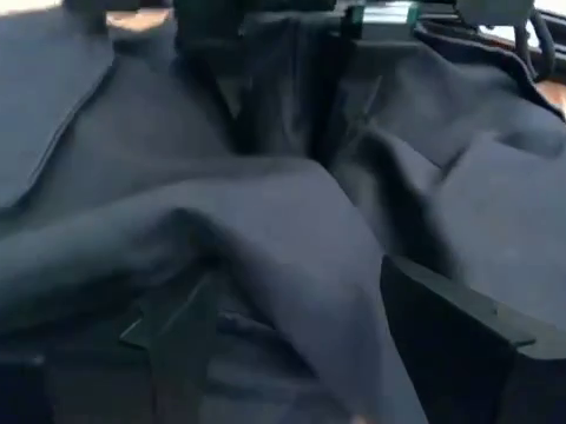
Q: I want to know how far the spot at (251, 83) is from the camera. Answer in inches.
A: 6.8in
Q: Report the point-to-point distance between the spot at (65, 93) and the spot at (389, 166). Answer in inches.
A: 5.4in
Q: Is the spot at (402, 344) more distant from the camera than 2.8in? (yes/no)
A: Yes
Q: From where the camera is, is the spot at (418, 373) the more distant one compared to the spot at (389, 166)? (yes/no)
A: No
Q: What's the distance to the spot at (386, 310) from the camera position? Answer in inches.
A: 4.0in
